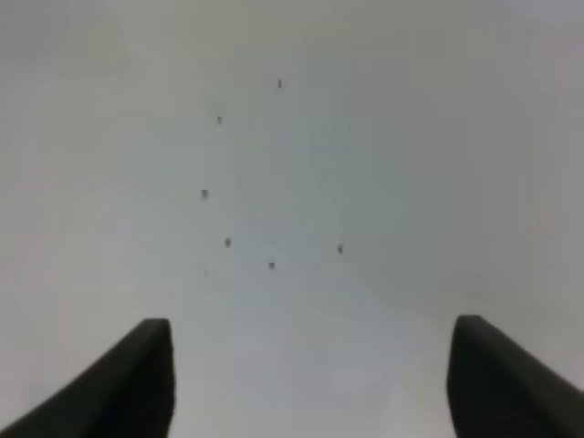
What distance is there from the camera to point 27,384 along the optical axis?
0.711ft

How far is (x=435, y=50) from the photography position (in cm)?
19.5

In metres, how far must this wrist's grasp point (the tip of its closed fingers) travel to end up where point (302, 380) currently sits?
0.090

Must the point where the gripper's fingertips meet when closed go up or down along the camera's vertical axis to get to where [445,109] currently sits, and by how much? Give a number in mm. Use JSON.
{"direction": "up", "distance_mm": 70}

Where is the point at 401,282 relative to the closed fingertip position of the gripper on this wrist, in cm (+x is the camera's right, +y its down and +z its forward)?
(3.5, -0.8, 7.9)

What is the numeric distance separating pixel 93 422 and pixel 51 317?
0.145 meters

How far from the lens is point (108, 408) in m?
0.088

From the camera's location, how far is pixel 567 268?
0.200 meters

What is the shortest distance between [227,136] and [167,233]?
1.67 inches

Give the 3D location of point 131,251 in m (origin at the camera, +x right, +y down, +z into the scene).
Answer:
(-0.062, 0.011, 0.208)

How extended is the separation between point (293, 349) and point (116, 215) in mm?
83

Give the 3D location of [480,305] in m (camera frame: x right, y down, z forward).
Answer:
(0.067, 0.030, 0.202)

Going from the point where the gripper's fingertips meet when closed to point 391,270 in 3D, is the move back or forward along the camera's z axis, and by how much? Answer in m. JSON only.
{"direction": "forward", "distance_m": 0.079}

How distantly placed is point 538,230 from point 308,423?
110 millimetres

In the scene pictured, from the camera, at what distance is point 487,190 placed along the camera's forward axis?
19.8cm

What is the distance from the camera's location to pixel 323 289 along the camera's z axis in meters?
0.204

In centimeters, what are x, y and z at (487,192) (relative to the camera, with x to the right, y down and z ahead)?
(6.8, -1.1, 19.8)

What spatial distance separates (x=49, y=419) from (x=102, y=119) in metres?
0.143

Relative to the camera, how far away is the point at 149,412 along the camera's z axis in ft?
0.352

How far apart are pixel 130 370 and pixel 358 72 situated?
0.450 feet

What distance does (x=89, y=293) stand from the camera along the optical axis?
0.211m

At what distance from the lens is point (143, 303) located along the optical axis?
0.688 ft
